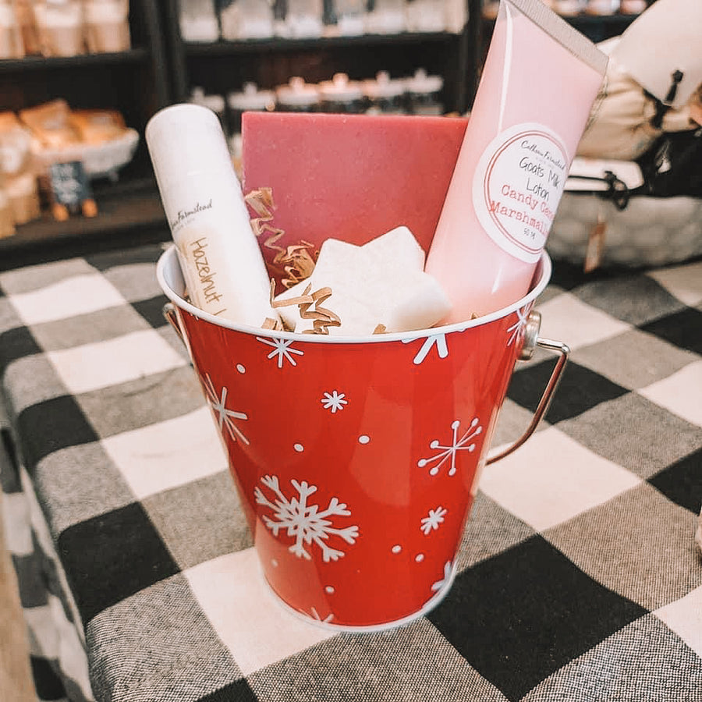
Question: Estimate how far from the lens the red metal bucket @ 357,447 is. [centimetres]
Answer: About 28.4 cm

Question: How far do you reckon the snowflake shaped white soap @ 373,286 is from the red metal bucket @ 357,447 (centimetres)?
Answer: About 4.7 cm

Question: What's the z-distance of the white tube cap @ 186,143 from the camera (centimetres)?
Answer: About 31.4 cm

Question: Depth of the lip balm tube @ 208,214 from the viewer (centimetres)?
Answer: About 31.2 cm

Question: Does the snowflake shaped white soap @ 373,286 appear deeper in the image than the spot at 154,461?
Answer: No

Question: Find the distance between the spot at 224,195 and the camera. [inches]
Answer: About 12.4 in

